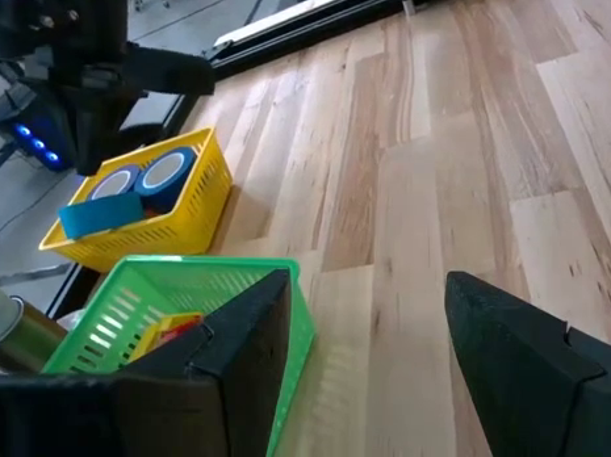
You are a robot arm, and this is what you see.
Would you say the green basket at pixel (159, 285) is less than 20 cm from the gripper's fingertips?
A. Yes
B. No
B
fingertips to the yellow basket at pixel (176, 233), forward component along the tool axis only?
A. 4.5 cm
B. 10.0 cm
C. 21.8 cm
C
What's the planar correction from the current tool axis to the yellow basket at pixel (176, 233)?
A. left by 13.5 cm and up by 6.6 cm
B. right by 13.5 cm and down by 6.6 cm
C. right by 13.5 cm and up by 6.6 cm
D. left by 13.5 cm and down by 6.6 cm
D
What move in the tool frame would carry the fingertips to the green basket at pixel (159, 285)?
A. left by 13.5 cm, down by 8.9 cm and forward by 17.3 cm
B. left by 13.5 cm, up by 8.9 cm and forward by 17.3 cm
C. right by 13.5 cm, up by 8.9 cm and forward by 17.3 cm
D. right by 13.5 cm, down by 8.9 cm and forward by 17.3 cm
A
